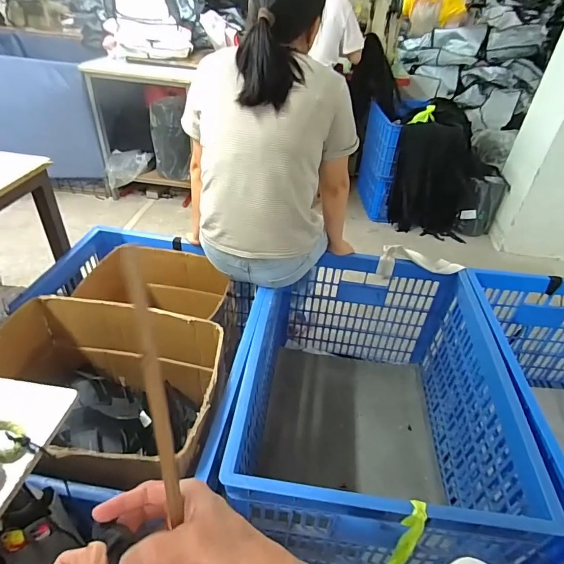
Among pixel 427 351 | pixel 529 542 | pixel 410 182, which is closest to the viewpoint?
pixel 529 542

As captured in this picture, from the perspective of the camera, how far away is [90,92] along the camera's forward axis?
2.09 metres

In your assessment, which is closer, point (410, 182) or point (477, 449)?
point (477, 449)

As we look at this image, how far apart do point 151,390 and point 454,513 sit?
0.79m

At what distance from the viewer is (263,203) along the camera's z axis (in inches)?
37.56

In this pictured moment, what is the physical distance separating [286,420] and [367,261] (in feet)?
1.96

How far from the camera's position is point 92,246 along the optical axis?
1.29m

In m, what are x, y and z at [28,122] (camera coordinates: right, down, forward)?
(-1.432, -0.899, 2.258)

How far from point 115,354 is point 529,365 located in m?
1.48

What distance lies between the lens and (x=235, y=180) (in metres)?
0.94

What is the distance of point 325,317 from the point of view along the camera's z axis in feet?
4.82

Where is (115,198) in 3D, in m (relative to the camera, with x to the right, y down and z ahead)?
(-1.010, -0.505, 2.400)

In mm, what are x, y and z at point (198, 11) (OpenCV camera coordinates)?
(-494, -1601, 2359)

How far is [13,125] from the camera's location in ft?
7.42

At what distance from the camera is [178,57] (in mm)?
2088

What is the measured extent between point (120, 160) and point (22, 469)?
2138 millimetres

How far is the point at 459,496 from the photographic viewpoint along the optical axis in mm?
1022

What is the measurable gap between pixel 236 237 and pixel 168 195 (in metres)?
1.65

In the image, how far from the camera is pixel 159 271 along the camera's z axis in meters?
1.27

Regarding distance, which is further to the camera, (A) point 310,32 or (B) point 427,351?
(B) point 427,351

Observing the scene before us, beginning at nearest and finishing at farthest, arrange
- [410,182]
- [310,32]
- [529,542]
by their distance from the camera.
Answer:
[529,542] < [310,32] < [410,182]

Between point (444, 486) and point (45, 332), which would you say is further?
point (444, 486)

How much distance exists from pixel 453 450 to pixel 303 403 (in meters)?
0.49
